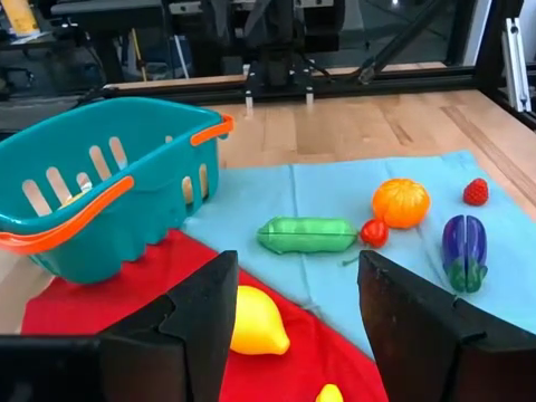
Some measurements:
### In the end effector's frame, what displacement reaches the lemon at [259, 338]?
Left by 15 mm, down by 106 mm, forward by 94 mm

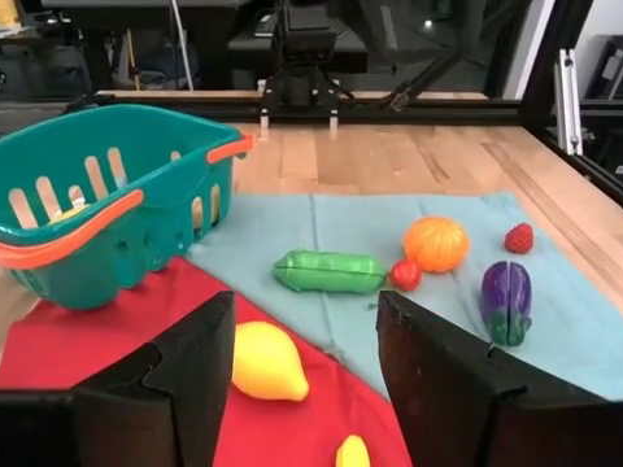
### In the end effector's frame, what displacement reaches the lemon at [268, 371]?
Left by 12 mm, down by 99 mm, forward by 104 mm

